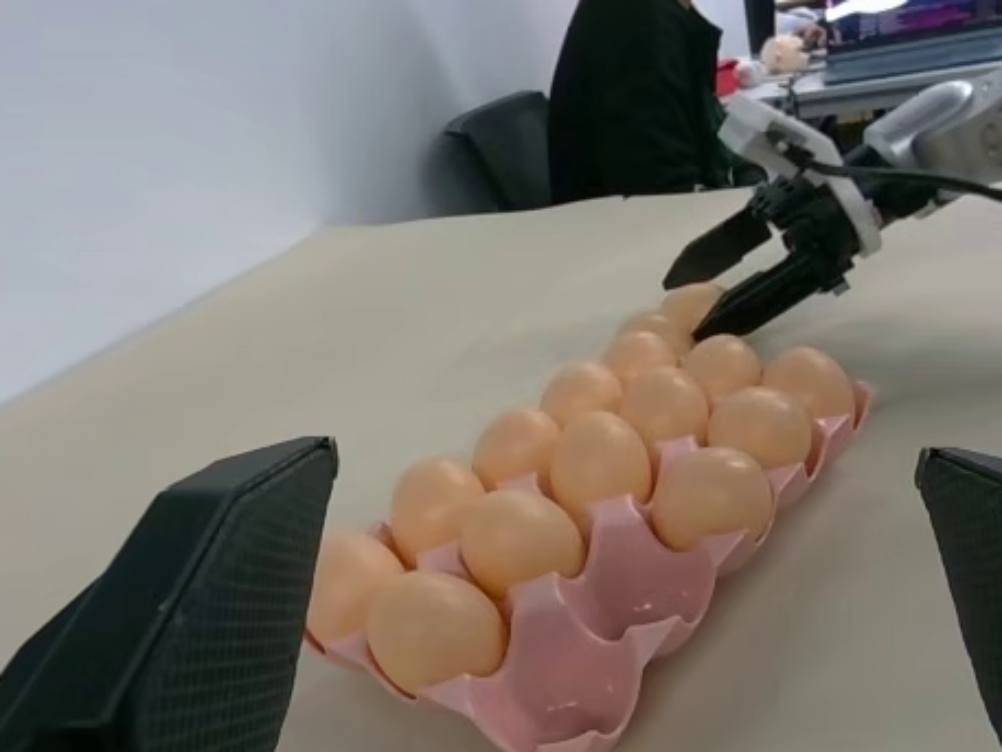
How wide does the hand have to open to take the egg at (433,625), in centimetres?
3.8 cm

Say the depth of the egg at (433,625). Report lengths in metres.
0.246 m

